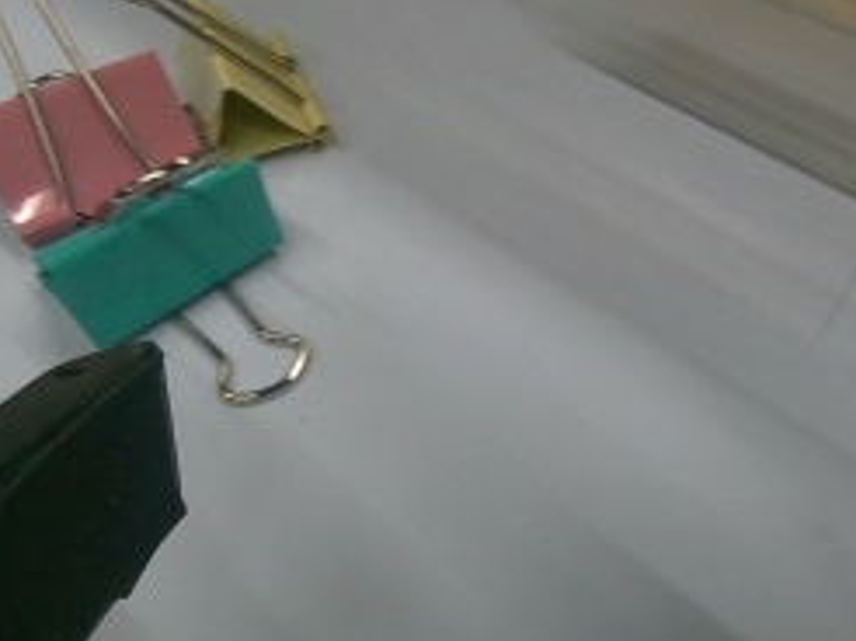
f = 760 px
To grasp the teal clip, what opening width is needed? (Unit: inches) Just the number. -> 0.8
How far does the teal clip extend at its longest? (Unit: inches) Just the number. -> 1.6
